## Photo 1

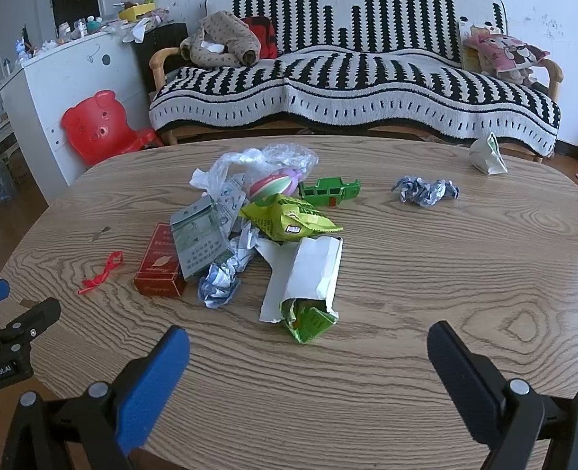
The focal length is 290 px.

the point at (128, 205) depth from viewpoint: 44.7cm
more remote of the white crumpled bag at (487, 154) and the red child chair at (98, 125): the red child chair
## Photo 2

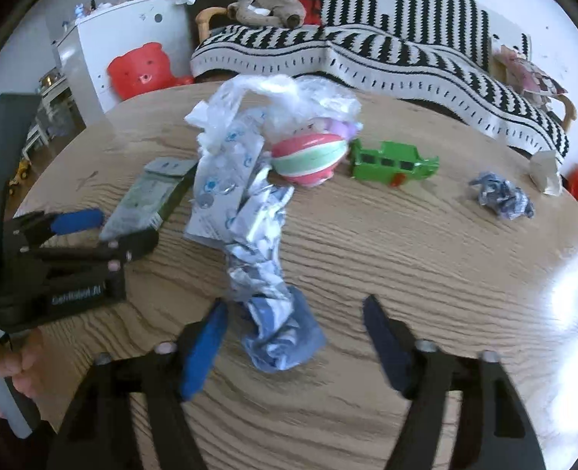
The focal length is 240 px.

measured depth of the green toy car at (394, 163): 15.9cm
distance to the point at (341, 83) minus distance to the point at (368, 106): 39.0cm
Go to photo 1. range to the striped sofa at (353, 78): 85.8cm
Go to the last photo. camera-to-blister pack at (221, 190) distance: 14.2cm
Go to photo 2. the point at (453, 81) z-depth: 49.4cm
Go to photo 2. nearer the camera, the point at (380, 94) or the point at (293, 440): the point at (293, 440)
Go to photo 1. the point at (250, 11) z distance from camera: 118.2cm
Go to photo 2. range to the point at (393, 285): 13.2cm
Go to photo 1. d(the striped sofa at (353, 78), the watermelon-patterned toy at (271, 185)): 74.6cm
